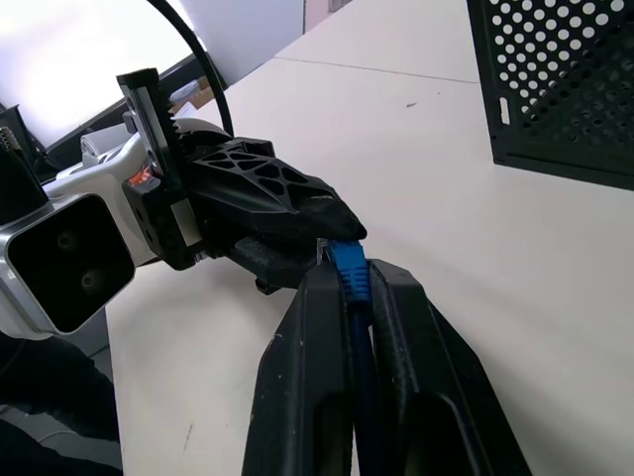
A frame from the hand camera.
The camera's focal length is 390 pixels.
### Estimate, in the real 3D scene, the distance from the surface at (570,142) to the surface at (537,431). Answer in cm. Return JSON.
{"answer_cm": 15}

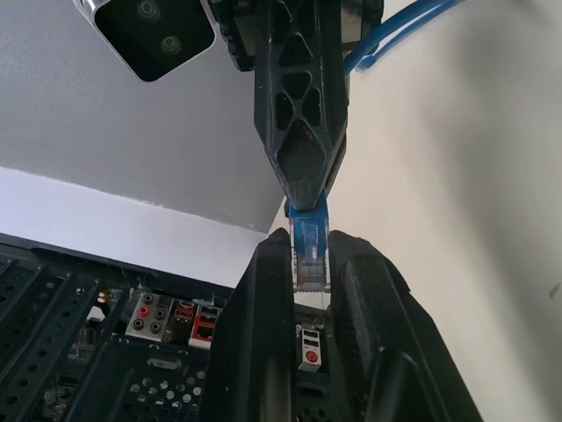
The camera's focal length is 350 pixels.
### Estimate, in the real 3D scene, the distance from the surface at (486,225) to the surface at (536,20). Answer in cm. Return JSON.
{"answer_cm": 11}

